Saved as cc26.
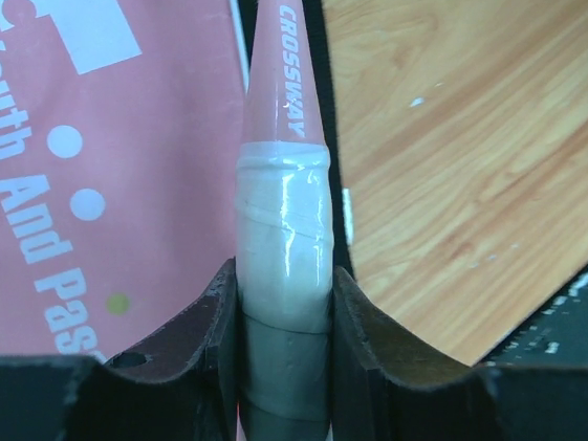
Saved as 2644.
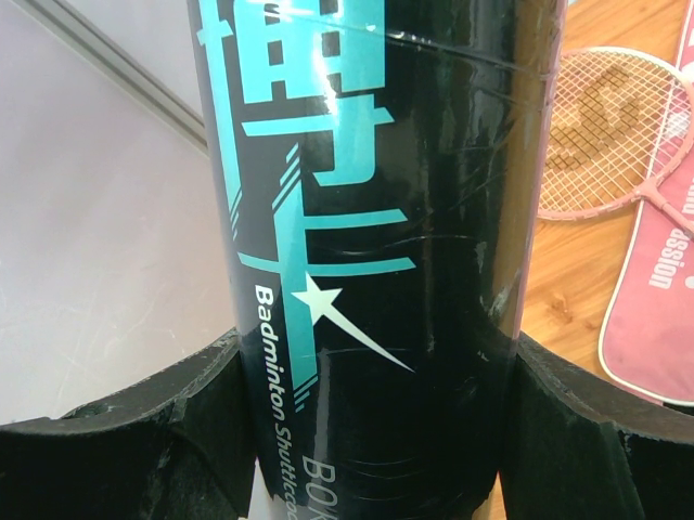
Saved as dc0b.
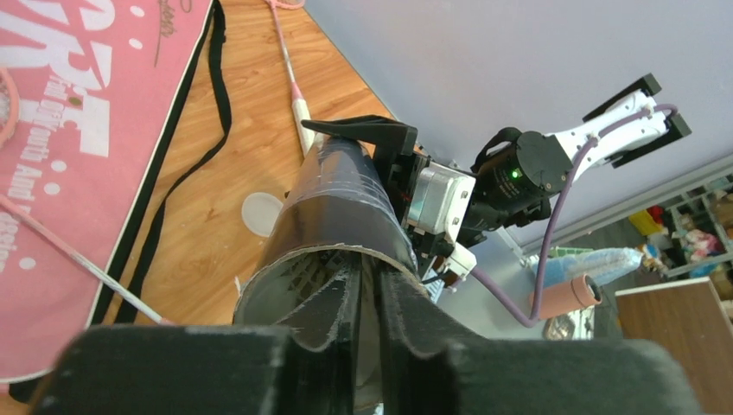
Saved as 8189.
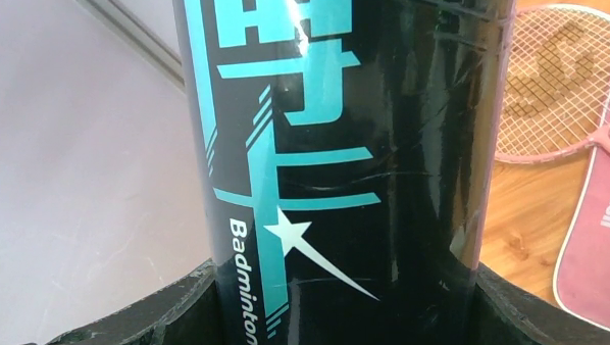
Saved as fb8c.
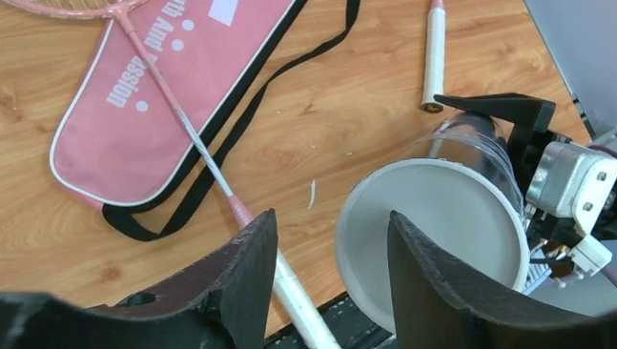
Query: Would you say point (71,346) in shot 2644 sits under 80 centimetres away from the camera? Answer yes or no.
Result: yes
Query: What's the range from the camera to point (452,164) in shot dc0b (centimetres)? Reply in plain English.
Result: Maybe 92.1 centimetres.
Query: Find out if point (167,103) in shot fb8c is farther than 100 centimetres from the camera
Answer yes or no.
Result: no
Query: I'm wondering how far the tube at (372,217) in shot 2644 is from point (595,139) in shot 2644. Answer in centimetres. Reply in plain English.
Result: Straight line: 46.7 centimetres.
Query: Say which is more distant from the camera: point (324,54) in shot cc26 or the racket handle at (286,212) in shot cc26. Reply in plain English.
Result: Looks like point (324,54) in shot cc26.
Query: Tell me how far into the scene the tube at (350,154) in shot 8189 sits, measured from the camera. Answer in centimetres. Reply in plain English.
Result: It's roughly 6.9 centimetres from the lens.
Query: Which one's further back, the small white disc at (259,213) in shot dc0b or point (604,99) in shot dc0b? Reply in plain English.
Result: Probably point (604,99) in shot dc0b.
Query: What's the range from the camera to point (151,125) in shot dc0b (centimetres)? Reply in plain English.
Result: Looks like 45.4 centimetres.
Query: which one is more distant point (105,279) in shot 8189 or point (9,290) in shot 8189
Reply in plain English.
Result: That would be point (105,279) in shot 8189.
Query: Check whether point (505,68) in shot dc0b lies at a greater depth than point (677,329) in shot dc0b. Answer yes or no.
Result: no
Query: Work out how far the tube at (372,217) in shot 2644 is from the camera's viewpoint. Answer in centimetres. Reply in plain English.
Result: Close to 6.9 centimetres.
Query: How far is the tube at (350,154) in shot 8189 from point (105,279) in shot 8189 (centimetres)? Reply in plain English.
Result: About 44.6 centimetres, straight-line.
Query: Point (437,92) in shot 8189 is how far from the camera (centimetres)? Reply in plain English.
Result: Roughly 6.8 centimetres from the viewpoint.
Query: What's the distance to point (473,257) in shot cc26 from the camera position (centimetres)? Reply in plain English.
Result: 24.5 centimetres.
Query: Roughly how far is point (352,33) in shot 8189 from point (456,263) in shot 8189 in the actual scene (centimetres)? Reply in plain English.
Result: About 4.8 centimetres apart.
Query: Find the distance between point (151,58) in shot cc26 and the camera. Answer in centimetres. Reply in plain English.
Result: Approximately 17.3 centimetres.
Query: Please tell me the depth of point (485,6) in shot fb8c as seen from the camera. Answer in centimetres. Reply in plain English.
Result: Somewhere near 66.6 centimetres.
